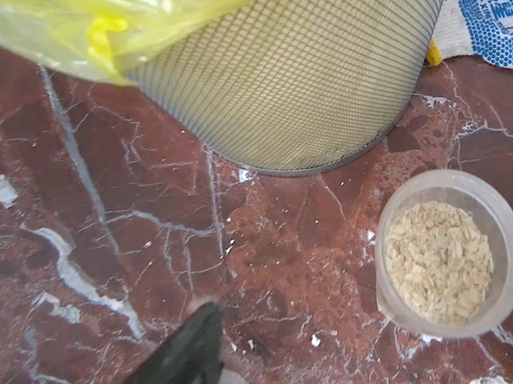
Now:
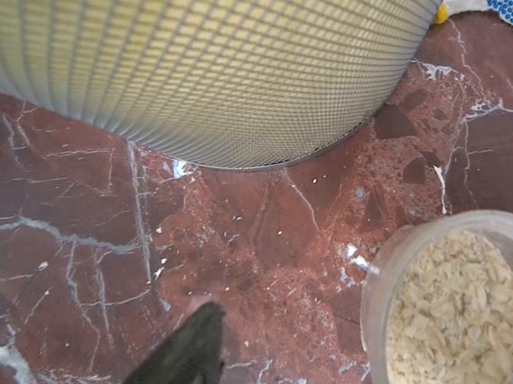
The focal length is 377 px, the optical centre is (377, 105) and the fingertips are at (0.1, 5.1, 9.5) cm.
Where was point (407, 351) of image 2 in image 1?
[407, 292]
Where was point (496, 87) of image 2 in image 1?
[482, 112]
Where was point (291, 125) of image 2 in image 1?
[323, 136]
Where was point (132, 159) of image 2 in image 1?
[210, 169]
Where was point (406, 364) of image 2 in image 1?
[406, 302]
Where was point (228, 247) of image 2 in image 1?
[278, 232]
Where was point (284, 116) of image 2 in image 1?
[317, 128]
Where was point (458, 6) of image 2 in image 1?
[450, 52]
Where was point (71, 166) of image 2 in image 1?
[168, 174]
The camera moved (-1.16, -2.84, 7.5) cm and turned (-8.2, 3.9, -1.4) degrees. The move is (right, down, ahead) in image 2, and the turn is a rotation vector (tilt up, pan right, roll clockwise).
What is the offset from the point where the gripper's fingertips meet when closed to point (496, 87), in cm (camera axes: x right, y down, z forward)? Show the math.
In image 1: (482, 112)
Lens distortion: small
With the camera's turn undone = (482, 112) rotated by (8.2, -3.9, 1.4) degrees = (456, 60)
Shift in x = 456 − 496 = -40 px
Pixels from centre = 456 − 377 = 79 px
Depth = (focal length × move right − pixels from centre × move ahead) / shift = (377 × (-1.16) − 79 × 7.5) / (-40) = (-437.32 − 592.5) / (-40) = -1029.82 / (-40) = 25.7 cm
Right of the camera = (x − centre x) × depth / focal length = (496 − 377) × 25.7 / 377 = 8.1 cm
Down from the camera = (y − centre y) × depth / focal length = (87 − 105) × 25.7 / 377 = -1.2 cm
From the fingertips = (right, down, depth) − fingertips = (8.1, -1.2, 25.7) − (0.1, 5.1, 9.5) = (8.0, -6.3, 16.2) cm
Between the fingers? no
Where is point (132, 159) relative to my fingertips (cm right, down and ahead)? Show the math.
In image 1: (210, 169)
Lens distortion: small
With the camera's turn undone = (210, 169) rotated by (8.2, -3.9, 1.4) degrees = (180, 111)
Shift in x = 180 − 132 = 48 px
Pixels from centre = 180 − 377 = -197 px
Depth = (focal length × move right − pixels from centre × move ahead) / shift = (377 × (-1.16) − (-197) × 7.5) / 48 = (-437.32 − (-1477.5)) / 48 = 1040.18 / 48 = 21.7 cm
Right of the camera ≈ -14.1 cm
Down from the camera ≈ 2.9 cm
From the fingertips = (right, down, depth) − fingertips = (-14.1, 2.9, 21.7) − (0.1, 5.1, 9.5) = (-14.2, -2.2, 12.2) cm
Between the fingers? no
